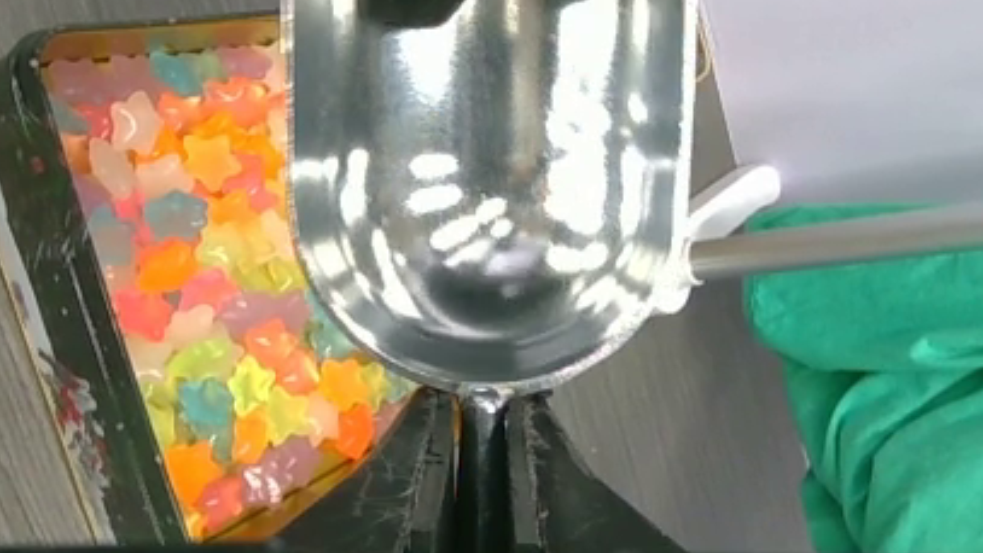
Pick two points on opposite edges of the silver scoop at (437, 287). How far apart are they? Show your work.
Real span ≈ 5.2 cm
Edges: (312, 287), (660, 287)
Span in the image = 660 − 312 = 348 px
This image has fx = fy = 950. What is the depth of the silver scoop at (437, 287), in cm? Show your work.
Depth = focal length × real span / span in the image = 950 × 5.2 / 348 = 14.2 cm
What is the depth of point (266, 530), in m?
0.34
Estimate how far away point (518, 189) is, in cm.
14.3
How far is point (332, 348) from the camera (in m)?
0.37
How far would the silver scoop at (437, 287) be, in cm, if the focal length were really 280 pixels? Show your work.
Depth = focal length × real span / span in the image = 280 × 5.2 / 348 = 4.2 cm
